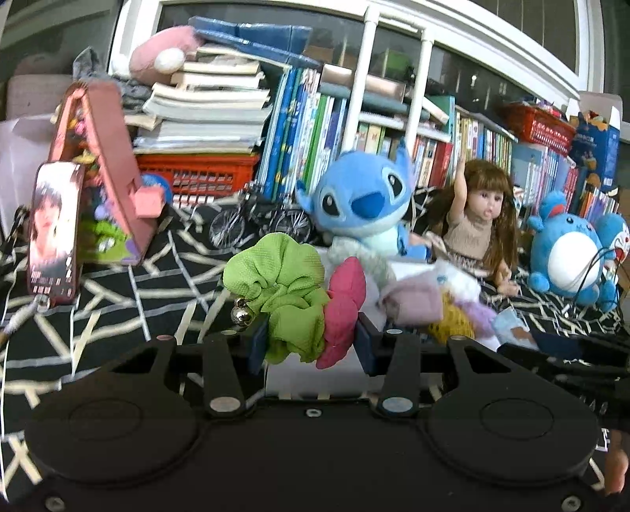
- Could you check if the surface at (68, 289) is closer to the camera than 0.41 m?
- Yes
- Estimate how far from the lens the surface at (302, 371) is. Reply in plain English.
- Approximately 0.211 m.
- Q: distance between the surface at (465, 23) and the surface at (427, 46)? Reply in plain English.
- About 0.292 m, straight-line.
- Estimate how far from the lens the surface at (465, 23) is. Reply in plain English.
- 0.509 m.
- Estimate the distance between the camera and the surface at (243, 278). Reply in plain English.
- Roughly 0.163 m.
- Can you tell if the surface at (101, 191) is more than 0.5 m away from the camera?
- No
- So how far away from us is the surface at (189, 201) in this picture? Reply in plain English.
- About 0.455 m from the camera.
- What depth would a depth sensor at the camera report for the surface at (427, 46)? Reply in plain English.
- The depth is 0.415 m.
